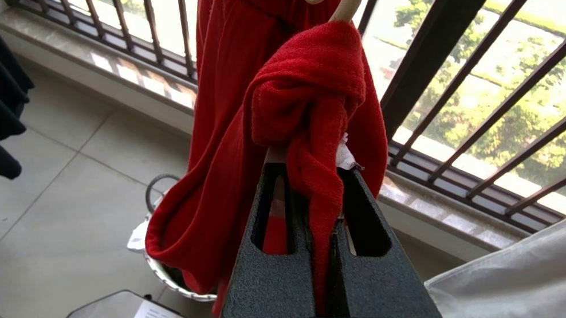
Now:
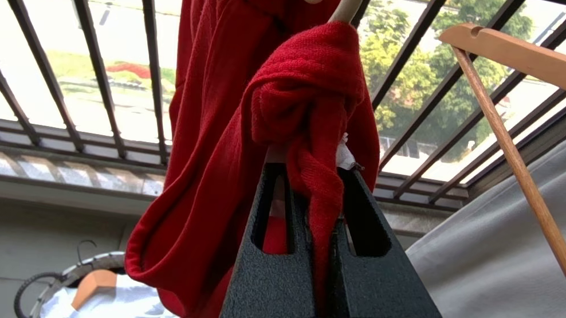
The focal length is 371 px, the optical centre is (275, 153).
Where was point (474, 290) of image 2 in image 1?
out of view
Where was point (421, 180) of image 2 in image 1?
[542, 205]
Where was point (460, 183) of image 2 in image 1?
out of view
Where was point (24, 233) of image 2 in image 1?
[158, 150]
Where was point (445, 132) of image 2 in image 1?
out of view
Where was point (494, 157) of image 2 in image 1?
out of view
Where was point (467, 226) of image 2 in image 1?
out of view
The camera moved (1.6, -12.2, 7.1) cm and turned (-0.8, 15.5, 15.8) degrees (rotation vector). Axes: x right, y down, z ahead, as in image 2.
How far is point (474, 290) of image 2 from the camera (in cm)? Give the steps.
Match in image 1: out of view, so can't triangulate
Estimated depth ≈ 52.4 cm
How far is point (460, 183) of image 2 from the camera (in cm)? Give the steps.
Match in image 1: out of view, so can't triangulate
Estimated depth ≈ 115.9 cm
